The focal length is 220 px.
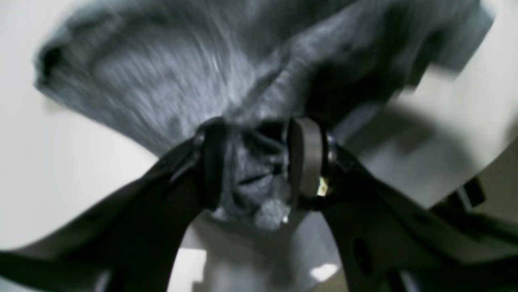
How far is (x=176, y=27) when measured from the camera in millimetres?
129

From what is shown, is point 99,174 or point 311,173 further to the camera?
point 99,174

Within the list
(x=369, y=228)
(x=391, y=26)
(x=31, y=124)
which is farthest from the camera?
(x=31, y=124)

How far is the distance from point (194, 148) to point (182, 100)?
5.4 centimetres

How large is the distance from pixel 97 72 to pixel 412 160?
7.77 inches

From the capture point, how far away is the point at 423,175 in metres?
0.123

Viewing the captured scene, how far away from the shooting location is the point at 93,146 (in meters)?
0.152

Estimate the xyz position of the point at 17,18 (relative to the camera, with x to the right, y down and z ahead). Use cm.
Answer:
(-19.8, -10.4, 17.1)

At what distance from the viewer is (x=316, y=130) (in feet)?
0.290

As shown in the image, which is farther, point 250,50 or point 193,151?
point 250,50

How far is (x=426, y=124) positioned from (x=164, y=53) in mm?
158

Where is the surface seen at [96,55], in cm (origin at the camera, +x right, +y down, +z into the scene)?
(-10.4, -5.8, 13.5)

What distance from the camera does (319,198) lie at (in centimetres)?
9.0

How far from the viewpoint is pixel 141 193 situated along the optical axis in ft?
0.217

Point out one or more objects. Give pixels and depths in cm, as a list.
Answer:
- T-shirt [161, 69]: 13.2 cm

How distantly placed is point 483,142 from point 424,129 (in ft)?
0.100

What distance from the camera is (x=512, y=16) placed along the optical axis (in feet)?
0.393

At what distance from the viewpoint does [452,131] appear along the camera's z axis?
12.2cm
